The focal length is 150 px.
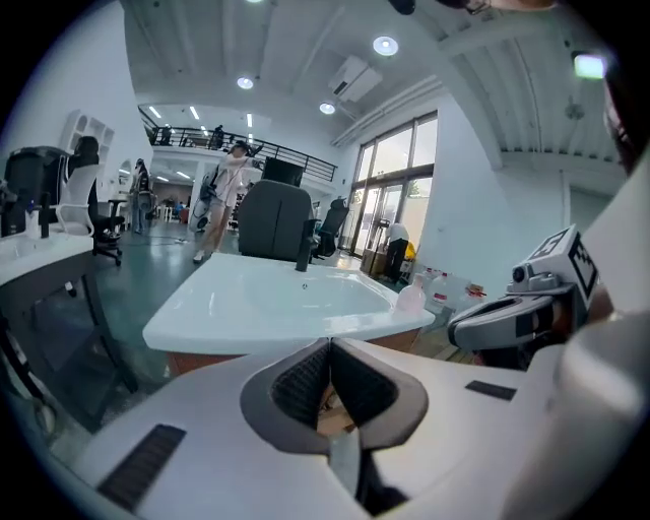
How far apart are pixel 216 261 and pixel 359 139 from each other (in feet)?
22.198

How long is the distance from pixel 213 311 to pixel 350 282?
1.404 feet

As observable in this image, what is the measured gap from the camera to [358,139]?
5010 mm

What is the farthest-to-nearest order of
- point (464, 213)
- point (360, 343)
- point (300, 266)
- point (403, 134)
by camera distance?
1. point (403, 134)
2. point (464, 213)
3. point (300, 266)
4. point (360, 343)

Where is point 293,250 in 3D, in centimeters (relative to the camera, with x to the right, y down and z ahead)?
(-20.5, -6.2, 87.9)

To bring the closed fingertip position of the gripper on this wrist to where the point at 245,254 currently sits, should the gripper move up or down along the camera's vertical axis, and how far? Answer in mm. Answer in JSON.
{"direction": "up", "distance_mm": 90}

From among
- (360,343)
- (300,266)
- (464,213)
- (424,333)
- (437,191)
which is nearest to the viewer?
(360,343)

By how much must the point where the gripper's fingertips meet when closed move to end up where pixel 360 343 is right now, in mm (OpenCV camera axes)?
(14, 4, -13)

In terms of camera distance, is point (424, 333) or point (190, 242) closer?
point (424, 333)

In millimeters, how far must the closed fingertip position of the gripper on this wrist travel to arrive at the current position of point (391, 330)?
245

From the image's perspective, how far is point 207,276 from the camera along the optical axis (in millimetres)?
312

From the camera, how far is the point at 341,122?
4.977 m

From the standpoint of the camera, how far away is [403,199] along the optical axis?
348.7 centimetres

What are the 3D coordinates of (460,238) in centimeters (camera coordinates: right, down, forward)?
(219.7, -37.9, 206.9)

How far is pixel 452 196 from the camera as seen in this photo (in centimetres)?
218.4

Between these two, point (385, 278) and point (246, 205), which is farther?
point (385, 278)

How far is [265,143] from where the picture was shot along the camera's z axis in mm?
4787

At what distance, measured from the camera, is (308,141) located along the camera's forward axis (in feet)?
17.257

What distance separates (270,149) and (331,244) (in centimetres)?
556.0

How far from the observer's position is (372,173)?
4.632 meters

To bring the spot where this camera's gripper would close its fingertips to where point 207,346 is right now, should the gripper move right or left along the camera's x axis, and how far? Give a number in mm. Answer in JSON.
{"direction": "left", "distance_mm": 163}

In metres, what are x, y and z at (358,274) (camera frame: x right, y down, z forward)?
(0.129, 0.060, 0.653)

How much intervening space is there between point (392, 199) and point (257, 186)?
4.001 metres

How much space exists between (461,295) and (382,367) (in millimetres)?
2108

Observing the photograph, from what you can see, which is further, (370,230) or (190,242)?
(370,230)

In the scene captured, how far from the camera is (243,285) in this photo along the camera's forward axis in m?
0.341

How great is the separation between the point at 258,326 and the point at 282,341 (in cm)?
4.7
